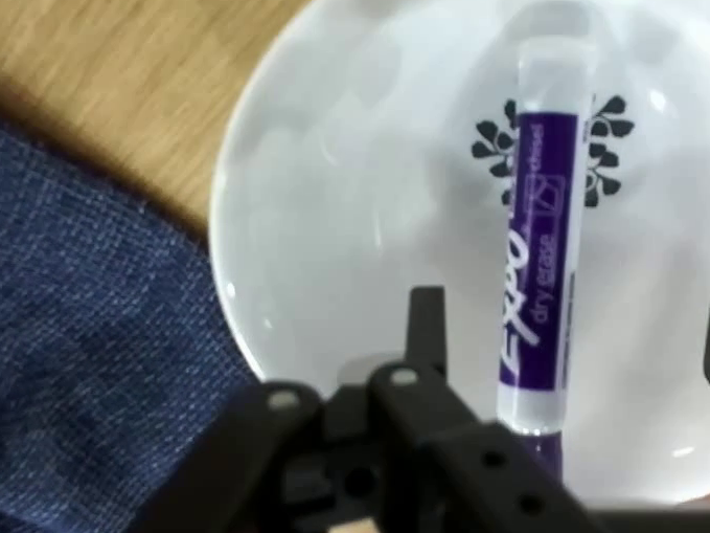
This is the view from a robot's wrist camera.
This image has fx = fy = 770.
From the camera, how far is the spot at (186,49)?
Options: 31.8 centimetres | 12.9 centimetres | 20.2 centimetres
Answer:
20.2 centimetres
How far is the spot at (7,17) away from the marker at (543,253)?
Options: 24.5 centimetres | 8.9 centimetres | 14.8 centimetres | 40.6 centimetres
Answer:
14.8 centimetres
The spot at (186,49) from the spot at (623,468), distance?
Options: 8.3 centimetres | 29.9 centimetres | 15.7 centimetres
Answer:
15.7 centimetres
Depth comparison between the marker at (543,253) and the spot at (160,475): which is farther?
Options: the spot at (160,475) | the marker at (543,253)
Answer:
the spot at (160,475)
